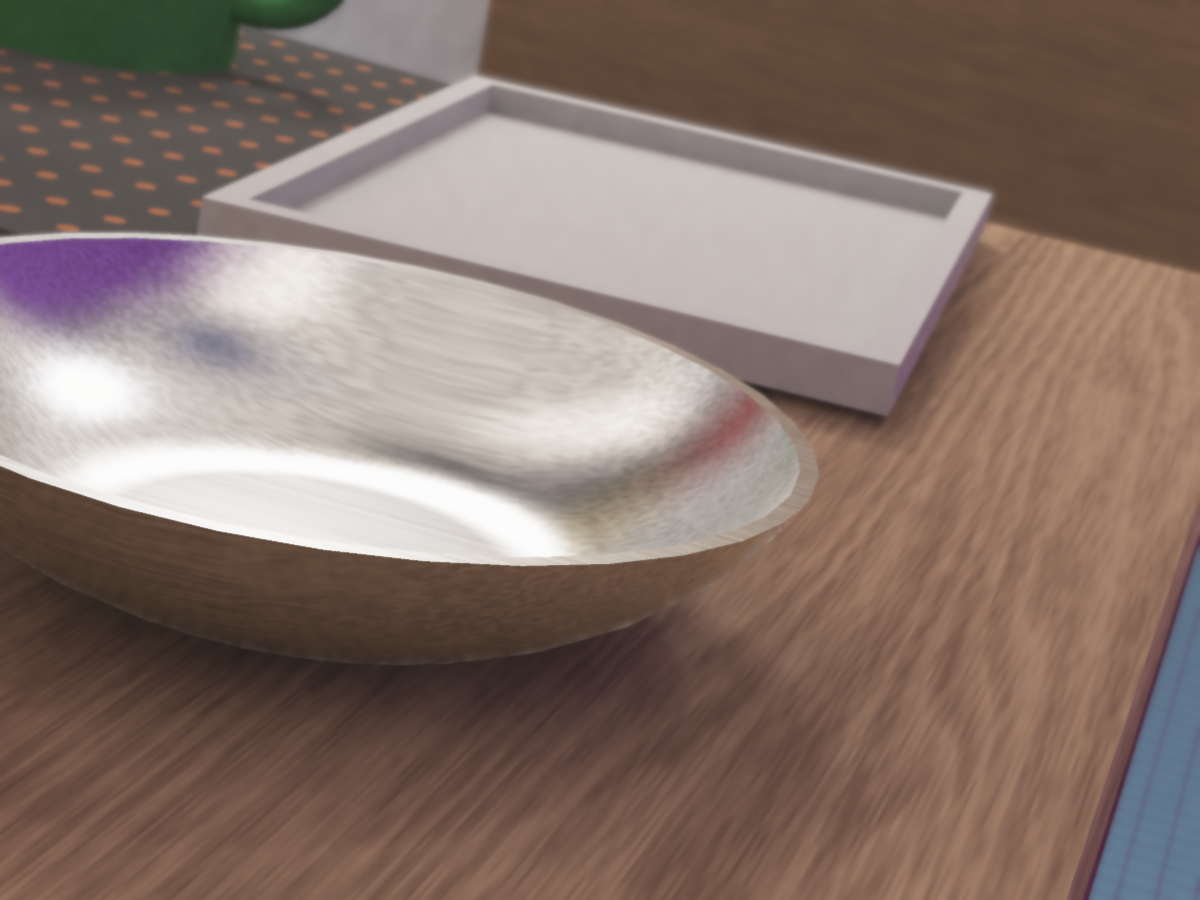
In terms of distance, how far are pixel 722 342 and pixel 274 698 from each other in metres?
0.213

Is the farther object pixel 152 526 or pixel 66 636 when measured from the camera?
pixel 66 636

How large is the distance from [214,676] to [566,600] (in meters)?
0.055

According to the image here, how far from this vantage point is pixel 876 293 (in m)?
0.651

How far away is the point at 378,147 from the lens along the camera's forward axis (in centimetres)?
67.8

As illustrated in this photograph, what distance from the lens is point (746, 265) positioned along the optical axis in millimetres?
654

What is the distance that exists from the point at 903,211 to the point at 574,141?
9.7 cm

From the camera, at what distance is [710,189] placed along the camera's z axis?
734 millimetres

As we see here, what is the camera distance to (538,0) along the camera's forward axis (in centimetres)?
496.1

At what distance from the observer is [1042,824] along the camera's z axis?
0.378 m

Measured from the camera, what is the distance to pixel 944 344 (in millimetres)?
638

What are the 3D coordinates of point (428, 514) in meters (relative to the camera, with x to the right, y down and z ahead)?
(-0.029, 0.011, 0.443)

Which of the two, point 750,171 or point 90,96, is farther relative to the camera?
point 750,171

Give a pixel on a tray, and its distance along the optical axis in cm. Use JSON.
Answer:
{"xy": [639, 229], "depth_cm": 67.0}

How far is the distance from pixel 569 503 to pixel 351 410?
0.047 metres

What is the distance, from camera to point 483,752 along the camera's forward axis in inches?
14.42

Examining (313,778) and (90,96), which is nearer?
(313,778)

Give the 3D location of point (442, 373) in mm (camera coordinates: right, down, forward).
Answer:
(-28, -14, 473)
